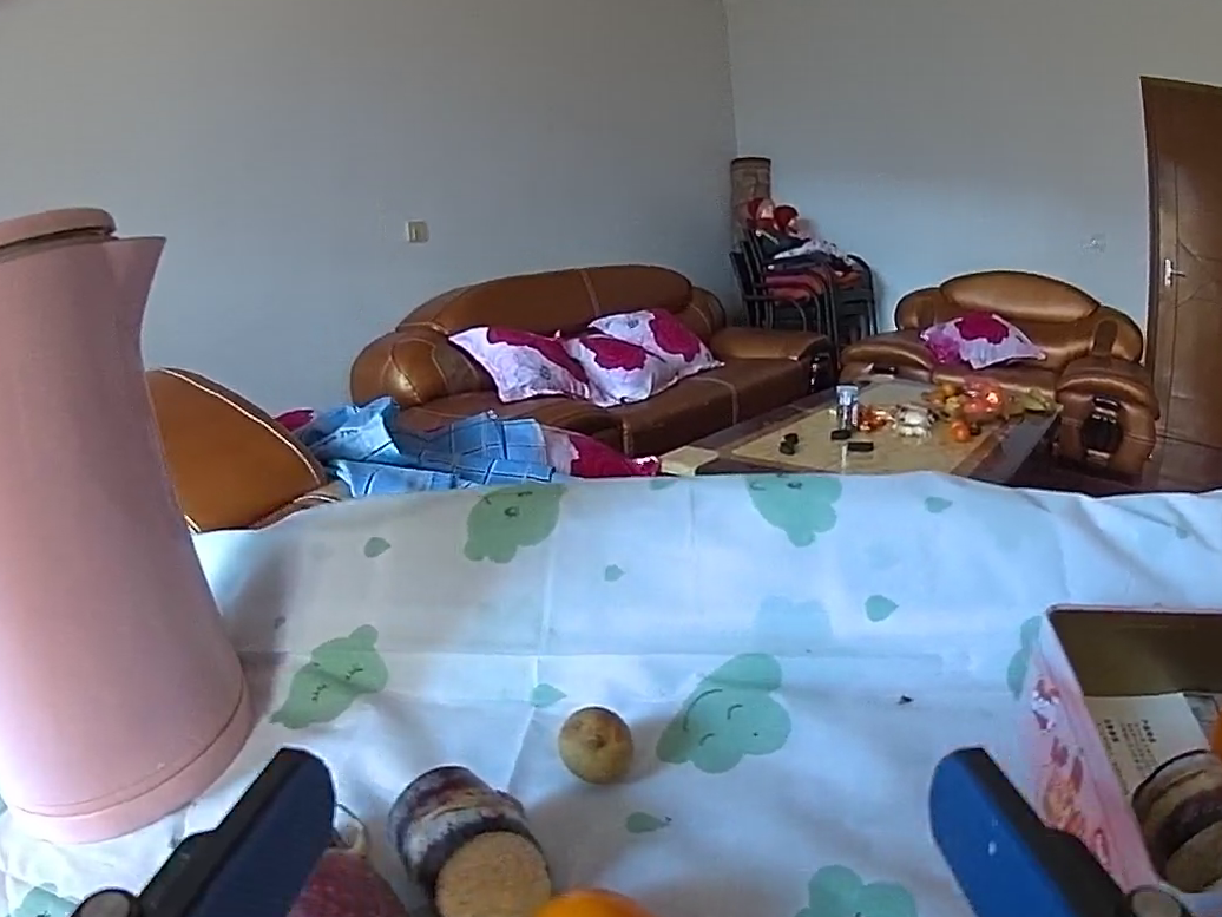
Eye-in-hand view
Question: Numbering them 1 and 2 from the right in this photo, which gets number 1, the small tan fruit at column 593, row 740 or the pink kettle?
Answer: the small tan fruit

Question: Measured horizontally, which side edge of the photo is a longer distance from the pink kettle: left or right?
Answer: right

